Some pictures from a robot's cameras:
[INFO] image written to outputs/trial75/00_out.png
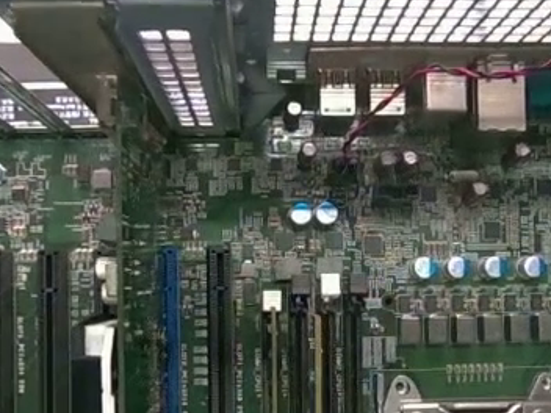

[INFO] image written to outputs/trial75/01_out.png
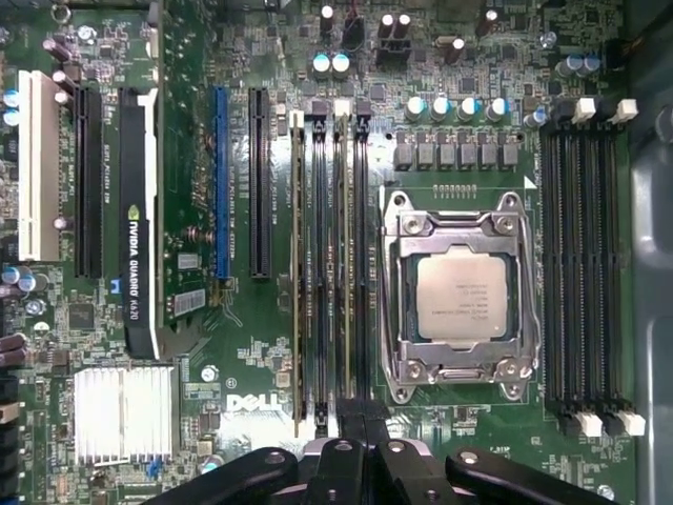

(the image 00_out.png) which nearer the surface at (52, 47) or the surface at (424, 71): the surface at (52, 47)
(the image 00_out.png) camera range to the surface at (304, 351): 22.6 centimetres
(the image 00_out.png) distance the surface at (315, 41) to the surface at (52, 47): 8.6 centimetres
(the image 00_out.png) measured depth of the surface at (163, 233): 21.5 centimetres
